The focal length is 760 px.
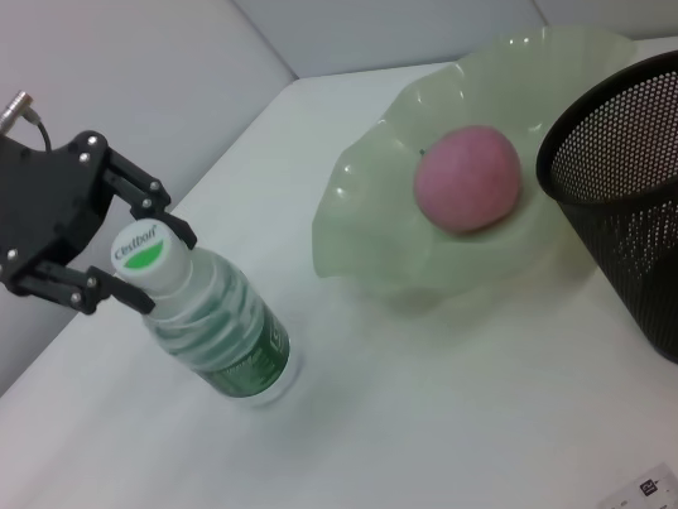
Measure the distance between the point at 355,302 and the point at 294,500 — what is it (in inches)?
5.77

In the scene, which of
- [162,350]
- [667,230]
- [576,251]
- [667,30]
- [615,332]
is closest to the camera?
[667,230]

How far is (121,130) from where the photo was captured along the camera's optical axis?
2.843ft

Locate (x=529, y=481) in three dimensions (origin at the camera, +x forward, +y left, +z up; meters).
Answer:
(0.336, -0.084, -0.100)

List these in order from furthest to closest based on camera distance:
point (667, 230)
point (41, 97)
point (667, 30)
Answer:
point (41, 97), point (667, 30), point (667, 230)

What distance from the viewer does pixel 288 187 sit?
0.724m

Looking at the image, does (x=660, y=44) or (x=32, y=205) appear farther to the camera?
(x=660, y=44)

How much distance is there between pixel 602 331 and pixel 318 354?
0.197 m

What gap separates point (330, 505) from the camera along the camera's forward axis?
0.403m

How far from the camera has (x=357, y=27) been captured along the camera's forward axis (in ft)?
2.474

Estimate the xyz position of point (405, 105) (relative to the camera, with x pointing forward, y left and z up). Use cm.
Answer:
(55.2, -4.8, 10.7)

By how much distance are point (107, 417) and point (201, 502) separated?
189mm

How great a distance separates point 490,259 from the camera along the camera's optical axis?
0.402m

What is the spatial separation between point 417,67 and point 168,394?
37.9 cm

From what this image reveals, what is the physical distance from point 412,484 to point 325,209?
21.0 cm

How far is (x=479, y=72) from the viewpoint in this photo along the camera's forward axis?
0.530m

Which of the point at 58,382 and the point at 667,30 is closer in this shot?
the point at 667,30

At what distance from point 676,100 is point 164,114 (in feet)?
2.202

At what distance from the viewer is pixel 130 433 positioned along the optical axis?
590 mm

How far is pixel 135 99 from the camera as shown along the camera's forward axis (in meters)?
0.865

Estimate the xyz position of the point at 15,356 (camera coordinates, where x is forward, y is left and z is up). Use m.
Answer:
(0.867, 0.364, -0.116)

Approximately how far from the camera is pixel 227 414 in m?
0.523

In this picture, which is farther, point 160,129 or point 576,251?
point 160,129
